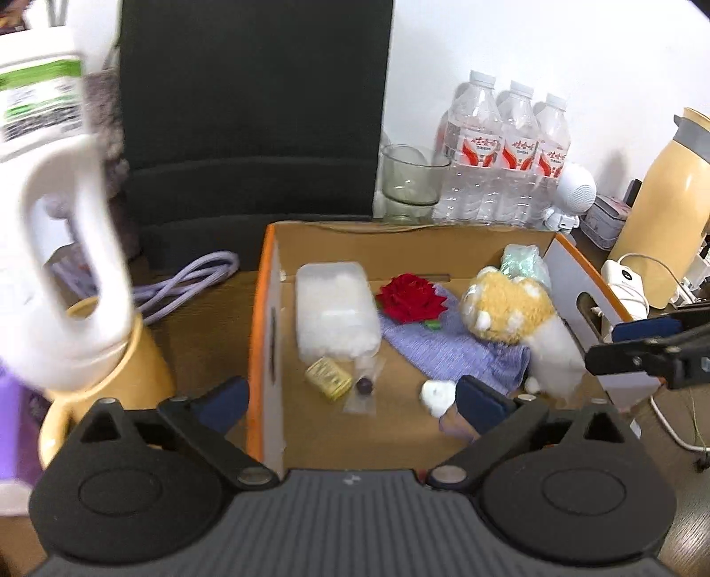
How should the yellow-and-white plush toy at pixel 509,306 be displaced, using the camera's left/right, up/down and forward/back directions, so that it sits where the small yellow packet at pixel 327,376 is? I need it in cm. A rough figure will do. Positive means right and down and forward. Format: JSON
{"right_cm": -14, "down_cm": 5, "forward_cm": 0}
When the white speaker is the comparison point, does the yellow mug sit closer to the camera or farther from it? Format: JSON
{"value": "closer"}
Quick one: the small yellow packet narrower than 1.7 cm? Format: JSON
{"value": false}
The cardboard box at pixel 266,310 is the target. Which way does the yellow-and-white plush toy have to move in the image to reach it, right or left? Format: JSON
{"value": "left"}
